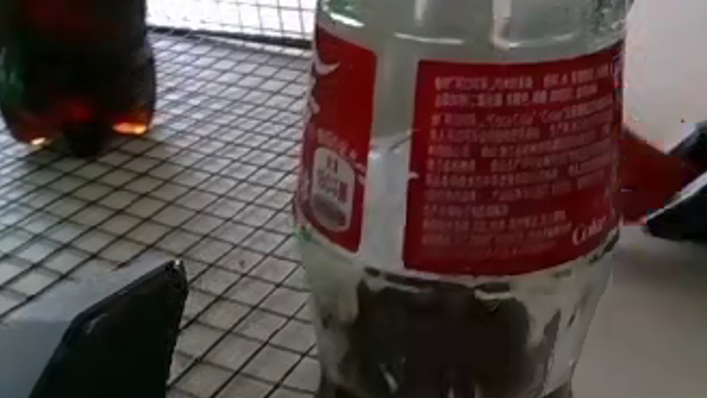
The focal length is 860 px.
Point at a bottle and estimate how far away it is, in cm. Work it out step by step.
Location: (456, 188)
Edge pixels: (303, 144), (615, 155)
Size in the image = √((615 - 303)² + (155 - 144)²) = 312 px
True size ≈ 4.9 cm
Depth = focal length × true size / size in the image = 860 × 4.9 / 312 = 13.5 cm
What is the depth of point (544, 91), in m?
0.122
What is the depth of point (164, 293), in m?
0.093
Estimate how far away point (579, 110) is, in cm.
12.6
